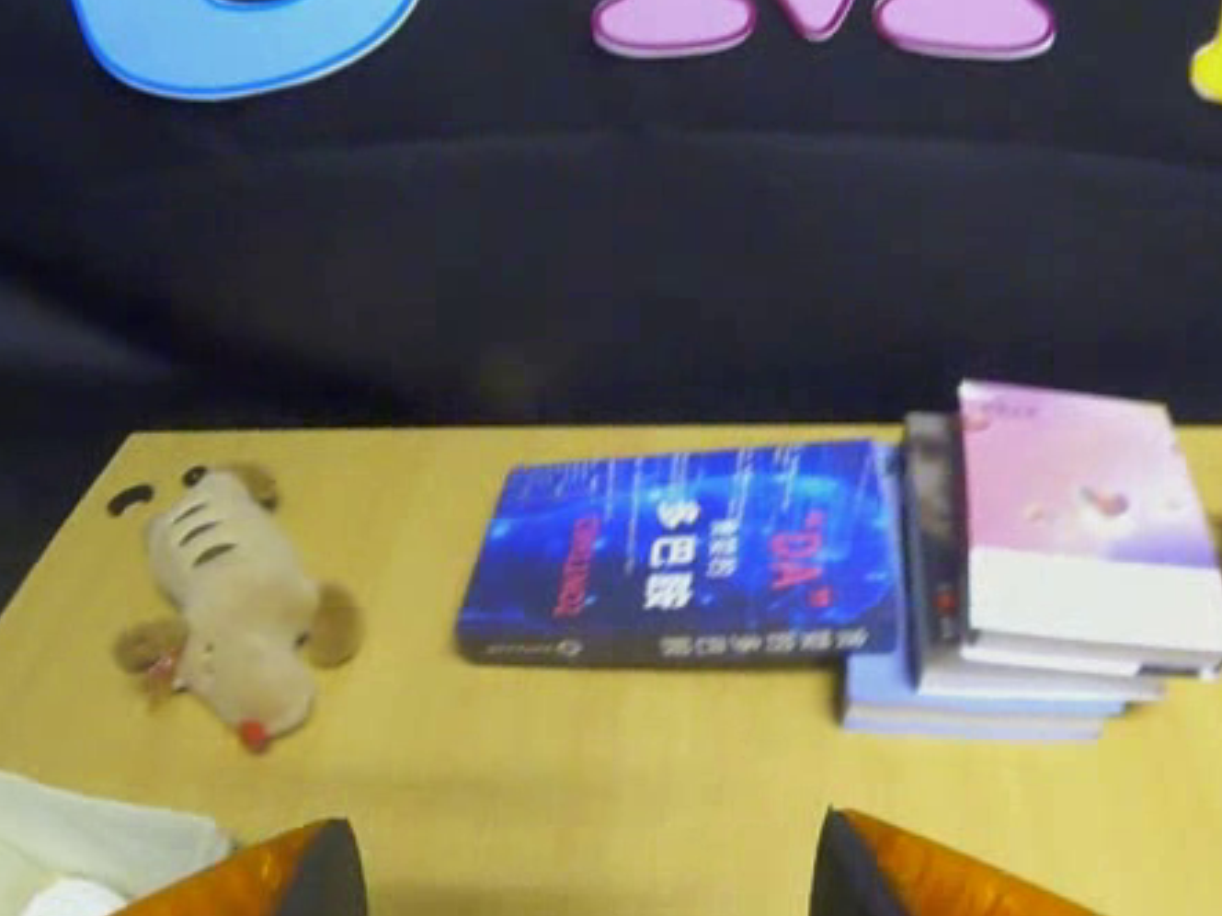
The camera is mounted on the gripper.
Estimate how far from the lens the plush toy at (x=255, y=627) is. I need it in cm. About 56.4 centimeters.
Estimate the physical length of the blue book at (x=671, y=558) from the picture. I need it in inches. About 11.1 inches.
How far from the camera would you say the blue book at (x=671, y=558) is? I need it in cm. About 57.6 centimeters.
